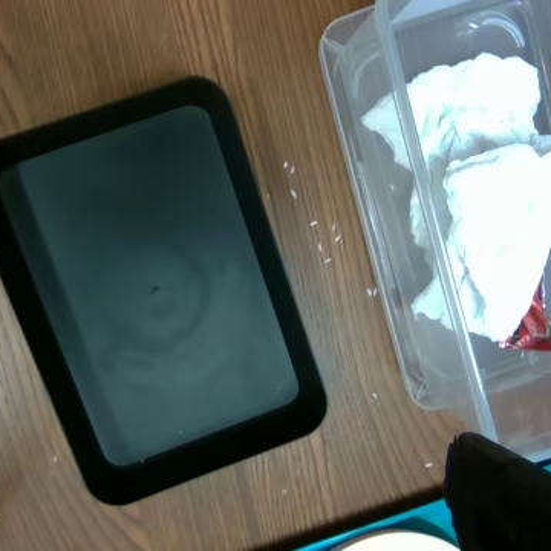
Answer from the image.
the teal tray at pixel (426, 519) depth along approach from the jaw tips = 0.222 m
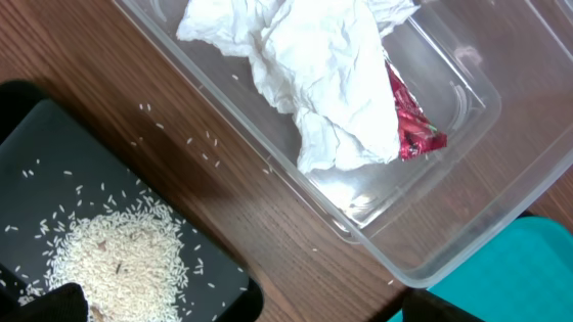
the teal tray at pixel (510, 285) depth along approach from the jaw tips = 0.178 m
